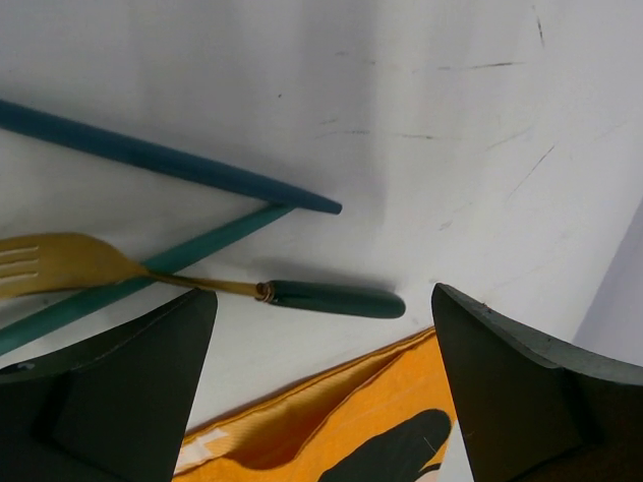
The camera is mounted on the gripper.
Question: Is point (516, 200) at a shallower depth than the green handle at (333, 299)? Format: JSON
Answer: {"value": false}

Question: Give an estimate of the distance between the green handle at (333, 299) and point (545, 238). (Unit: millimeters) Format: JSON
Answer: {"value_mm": 188}

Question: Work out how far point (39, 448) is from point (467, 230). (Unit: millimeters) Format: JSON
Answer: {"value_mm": 206}

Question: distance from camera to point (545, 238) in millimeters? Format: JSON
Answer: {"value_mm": 278}

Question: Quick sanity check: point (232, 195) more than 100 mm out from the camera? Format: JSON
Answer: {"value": true}

